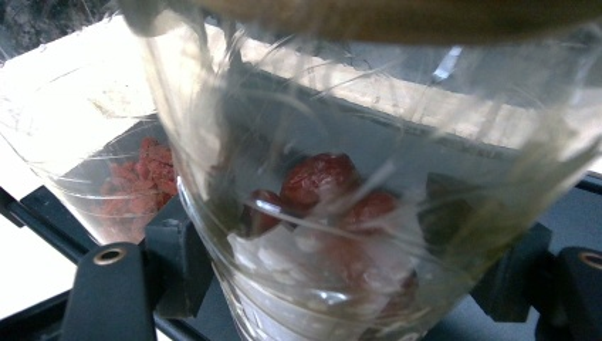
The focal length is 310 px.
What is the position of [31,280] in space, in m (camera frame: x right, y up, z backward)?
(-0.144, -0.059, -0.165)

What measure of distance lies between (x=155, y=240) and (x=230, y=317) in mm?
88

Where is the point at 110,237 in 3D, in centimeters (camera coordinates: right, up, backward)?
(-6.8, -2.4, -11.0)

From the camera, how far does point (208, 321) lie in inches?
5.39

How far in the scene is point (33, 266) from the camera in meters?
0.171

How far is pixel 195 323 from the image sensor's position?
131mm

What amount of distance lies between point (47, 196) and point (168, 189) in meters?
0.142

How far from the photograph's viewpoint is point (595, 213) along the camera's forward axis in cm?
17.9

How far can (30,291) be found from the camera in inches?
6.33

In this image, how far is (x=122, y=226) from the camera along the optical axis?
0.113 metres

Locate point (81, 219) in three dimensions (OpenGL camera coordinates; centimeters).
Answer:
(-9.0, -2.0, -12.6)

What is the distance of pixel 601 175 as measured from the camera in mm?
198

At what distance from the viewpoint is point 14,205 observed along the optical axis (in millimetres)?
181

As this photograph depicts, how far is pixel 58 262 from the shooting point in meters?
0.172
